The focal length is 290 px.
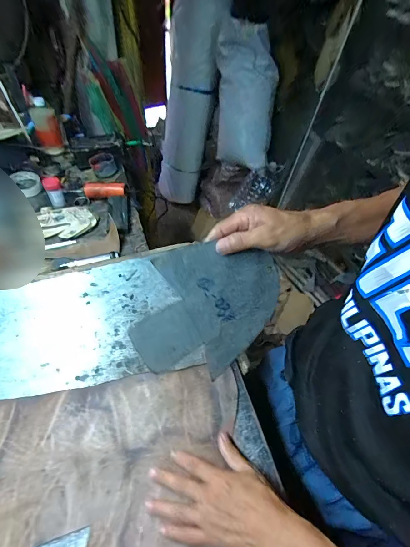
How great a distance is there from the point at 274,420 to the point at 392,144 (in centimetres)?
129.9

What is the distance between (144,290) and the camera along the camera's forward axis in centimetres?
56.9

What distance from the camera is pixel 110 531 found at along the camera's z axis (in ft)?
1.018

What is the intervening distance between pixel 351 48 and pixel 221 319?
1472mm

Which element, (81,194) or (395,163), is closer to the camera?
(81,194)

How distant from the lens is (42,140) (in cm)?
106.6

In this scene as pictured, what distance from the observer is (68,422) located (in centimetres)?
39.5

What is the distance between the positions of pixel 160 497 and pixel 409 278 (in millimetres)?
364

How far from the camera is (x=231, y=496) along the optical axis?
0.303 meters

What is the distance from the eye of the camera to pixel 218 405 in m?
0.412

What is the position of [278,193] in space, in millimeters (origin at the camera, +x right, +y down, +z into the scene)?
(453, -475, 1869)

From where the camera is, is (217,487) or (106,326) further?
(106,326)

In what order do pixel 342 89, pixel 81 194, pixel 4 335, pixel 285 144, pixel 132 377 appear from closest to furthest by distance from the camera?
1. pixel 132 377
2. pixel 4 335
3. pixel 81 194
4. pixel 342 89
5. pixel 285 144

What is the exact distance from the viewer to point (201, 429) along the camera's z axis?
1.286 ft

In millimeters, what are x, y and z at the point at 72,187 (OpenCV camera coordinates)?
(-392, -244, 896)

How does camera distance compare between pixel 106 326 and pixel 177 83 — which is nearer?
pixel 106 326

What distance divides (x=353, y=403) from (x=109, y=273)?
1.577ft

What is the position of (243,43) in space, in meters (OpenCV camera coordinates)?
(0.188, -1.105, 1.583)

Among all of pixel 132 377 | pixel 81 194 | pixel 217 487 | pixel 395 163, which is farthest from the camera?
pixel 395 163

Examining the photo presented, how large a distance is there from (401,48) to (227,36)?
2.696 ft

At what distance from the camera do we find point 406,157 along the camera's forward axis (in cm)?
128.2

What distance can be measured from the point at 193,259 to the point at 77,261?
365 mm

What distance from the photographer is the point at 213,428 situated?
39.2 centimetres
